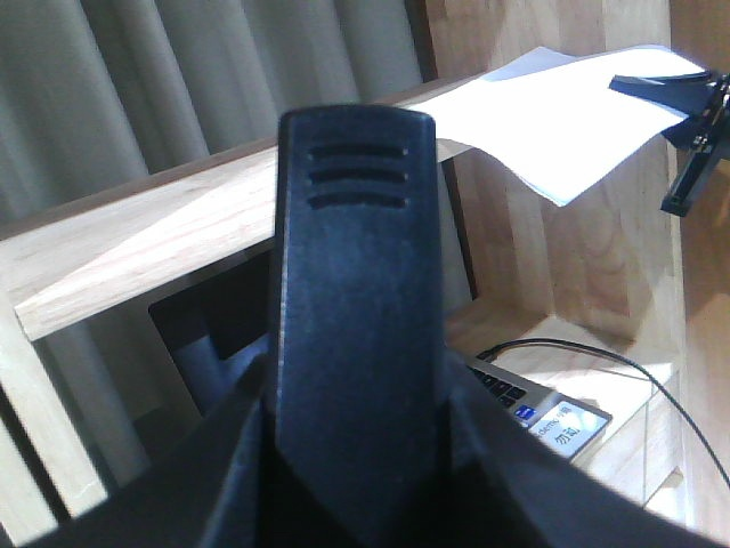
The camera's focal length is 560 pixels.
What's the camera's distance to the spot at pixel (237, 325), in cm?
Roughly 61.8 centimetres from the viewpoint.
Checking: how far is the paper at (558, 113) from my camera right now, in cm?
The paper at (558, 113) sits about 44.5 centimetres away.
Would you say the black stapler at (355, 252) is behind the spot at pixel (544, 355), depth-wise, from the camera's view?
no
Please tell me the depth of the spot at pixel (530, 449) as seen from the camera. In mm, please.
The camera is 83 millimetres from the spot at pixel (530, 449).
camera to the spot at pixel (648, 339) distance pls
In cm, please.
The camera is 70.6 centimetres from the spot at pixel (648, 339).
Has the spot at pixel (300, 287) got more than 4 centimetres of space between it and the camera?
yes
